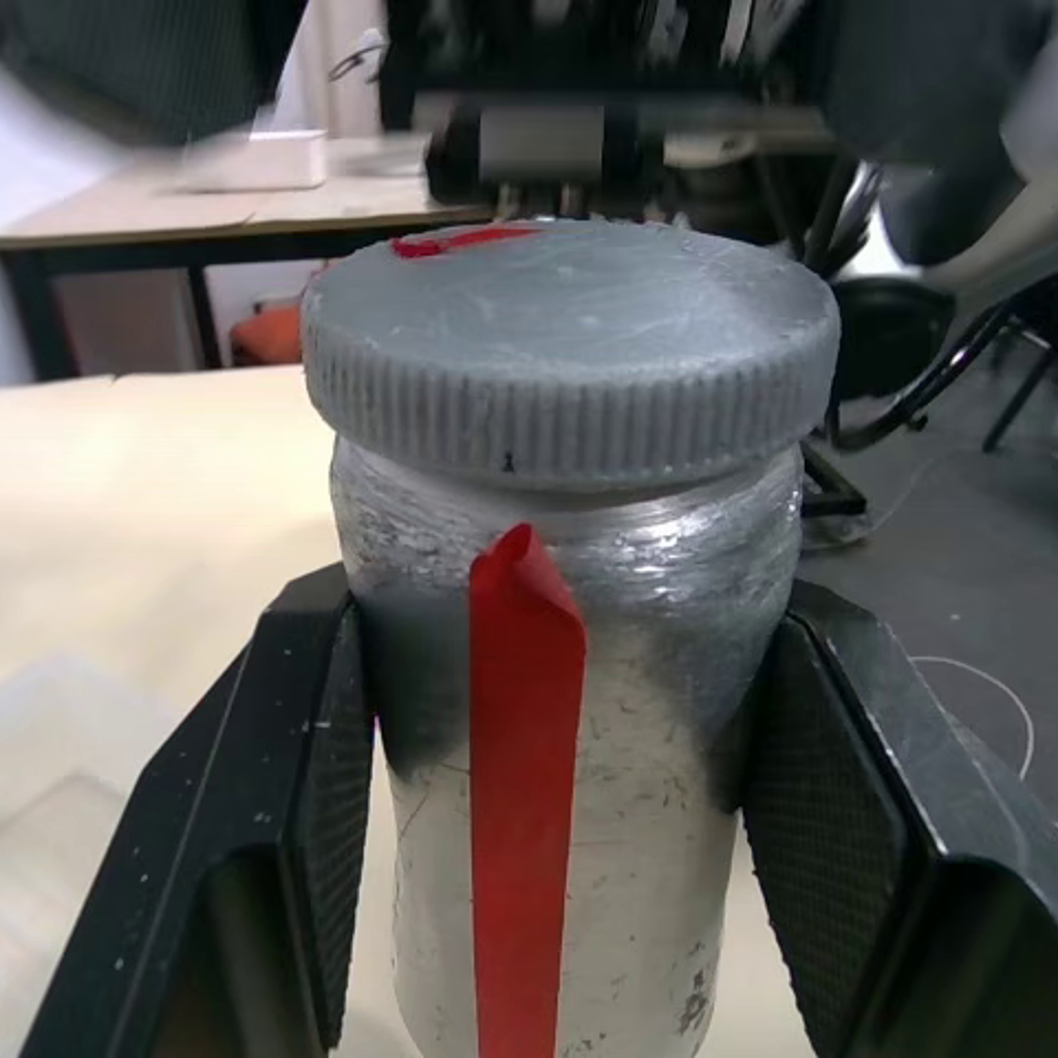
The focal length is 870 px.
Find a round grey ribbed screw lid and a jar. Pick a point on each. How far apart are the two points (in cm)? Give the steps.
Round grey ribbed screw lid: pixel (578, 353), depth ≈ 6.4 cm
Jar: pixel (607, 386), depth ≈ 6.1 cm
Offset in the image plane ≈ 0.3 cm
Depth offset = 6.4 - 6.1 = 0.3 cm
Straight-line distance = sqrt(offset in the image plane^2 + depth offset^2) = sqrt(0.3^2 + 0.3^2) = 0.4 cm
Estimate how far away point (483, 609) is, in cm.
6.9
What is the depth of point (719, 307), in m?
0.072
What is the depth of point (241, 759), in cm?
6.6
